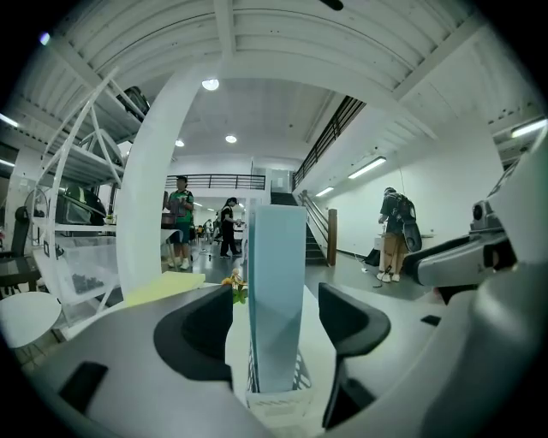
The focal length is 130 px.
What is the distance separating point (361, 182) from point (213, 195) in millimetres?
6351

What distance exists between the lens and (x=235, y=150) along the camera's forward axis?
21.000 ft

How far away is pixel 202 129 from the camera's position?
493.7cm

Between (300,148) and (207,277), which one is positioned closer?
(207,277)

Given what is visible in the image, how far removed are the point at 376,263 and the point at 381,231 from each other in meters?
0.795

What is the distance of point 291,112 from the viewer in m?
4.819

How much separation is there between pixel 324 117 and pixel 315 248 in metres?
5.932

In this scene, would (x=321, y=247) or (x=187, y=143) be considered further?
(x=187, y=143)

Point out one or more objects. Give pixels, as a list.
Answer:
- file holder [276,399]
- folder [278,257]

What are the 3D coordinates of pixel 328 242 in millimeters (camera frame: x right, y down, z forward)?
(1197, 494, 2798)

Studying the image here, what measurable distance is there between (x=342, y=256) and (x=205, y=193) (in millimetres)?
6578

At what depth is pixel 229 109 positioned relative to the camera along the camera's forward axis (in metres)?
4.248

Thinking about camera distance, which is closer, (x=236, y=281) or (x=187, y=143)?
(x=236, y=281)

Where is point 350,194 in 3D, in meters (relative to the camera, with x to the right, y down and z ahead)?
(2.471, -0.868, 3.880)

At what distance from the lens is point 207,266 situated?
239.1 cm

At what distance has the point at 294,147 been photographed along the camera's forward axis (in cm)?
681.0

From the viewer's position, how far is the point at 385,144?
1951 mm

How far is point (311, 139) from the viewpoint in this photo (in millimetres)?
6513
